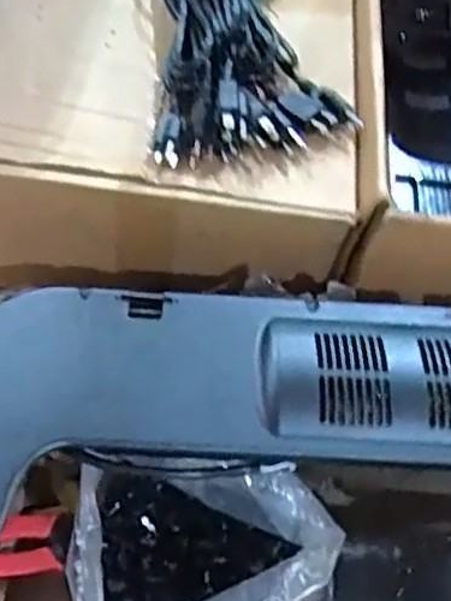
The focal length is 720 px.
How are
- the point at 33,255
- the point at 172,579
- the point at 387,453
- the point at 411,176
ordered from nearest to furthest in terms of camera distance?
the point at 387,453 < the point at 172,579 < the point at 33,255 < the point at 411,176

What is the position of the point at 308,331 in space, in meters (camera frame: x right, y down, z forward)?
(0.057, 0.020, 0.500)

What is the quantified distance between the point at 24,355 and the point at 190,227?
0.559 feet

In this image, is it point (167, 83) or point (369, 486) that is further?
point (369, 486)

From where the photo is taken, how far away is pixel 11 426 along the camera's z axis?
45.9cm

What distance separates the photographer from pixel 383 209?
1.704ft

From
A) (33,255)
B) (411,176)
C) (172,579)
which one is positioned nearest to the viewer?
(172,579)

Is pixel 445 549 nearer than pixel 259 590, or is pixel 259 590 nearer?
pixel 259 590

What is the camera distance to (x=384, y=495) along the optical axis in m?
0.77

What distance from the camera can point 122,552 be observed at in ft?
1.85

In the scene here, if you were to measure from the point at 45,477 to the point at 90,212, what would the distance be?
0.28 meters

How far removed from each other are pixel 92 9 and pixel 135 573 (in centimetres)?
49.1

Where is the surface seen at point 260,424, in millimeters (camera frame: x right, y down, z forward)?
(22, 78, 467)

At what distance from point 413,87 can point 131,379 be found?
52.6 cm

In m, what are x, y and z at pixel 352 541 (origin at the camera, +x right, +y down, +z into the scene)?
(0.129, 0.243, 0.769)

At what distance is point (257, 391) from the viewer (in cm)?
47.4

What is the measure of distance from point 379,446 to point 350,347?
6.5cm

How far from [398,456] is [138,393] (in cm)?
17.0

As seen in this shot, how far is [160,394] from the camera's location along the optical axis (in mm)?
474

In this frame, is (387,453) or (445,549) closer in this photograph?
(387,453)

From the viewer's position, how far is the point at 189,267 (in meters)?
0.62

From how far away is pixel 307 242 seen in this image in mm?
584

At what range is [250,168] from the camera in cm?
56.8
